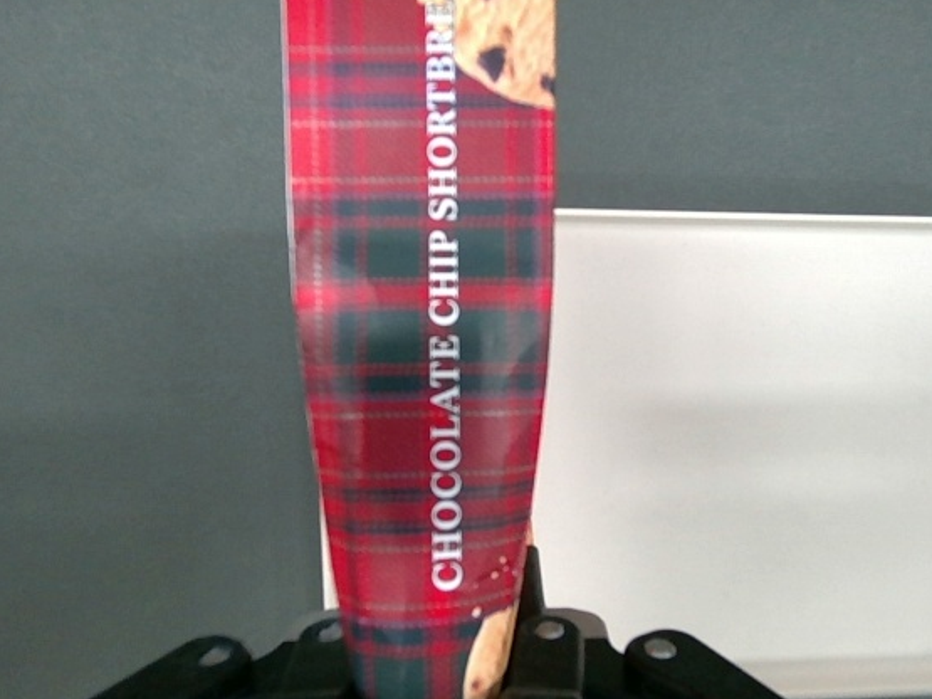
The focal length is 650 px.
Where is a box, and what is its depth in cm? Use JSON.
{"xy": [418, 372], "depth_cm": 10.5}
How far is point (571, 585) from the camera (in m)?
0.361
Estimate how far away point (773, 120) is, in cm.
32.5
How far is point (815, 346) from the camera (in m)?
0.347
